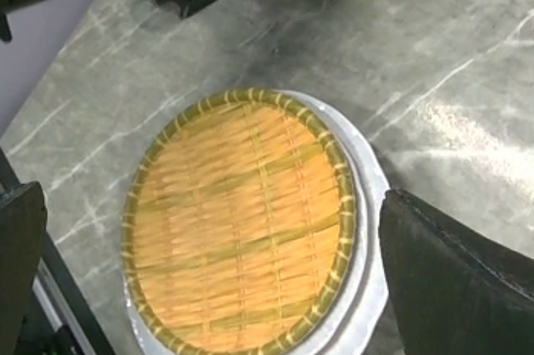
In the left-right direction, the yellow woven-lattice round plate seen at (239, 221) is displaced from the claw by one centimetre to the right.
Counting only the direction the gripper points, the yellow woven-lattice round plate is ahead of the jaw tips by thirteen centimetres.
